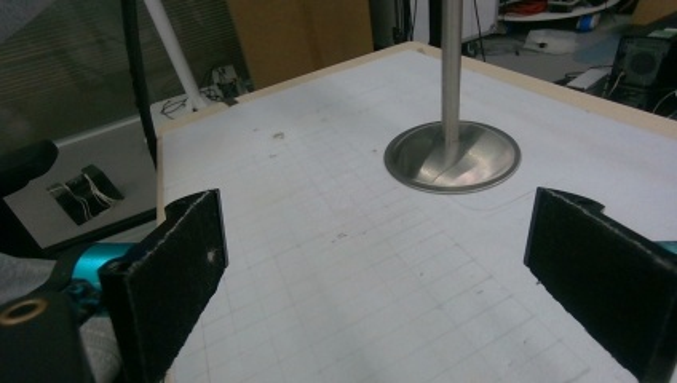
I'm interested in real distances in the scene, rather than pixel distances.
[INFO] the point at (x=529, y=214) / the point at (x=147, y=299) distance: 31cm
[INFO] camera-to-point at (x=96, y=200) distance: 172cm
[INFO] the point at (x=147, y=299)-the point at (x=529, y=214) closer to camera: The point at (x=147, y=299)
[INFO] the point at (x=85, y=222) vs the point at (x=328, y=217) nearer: The point at (x=328, y=217)
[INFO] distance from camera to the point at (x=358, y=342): 24cm
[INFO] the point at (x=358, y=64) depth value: 70cm
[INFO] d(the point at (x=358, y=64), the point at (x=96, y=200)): 163cm
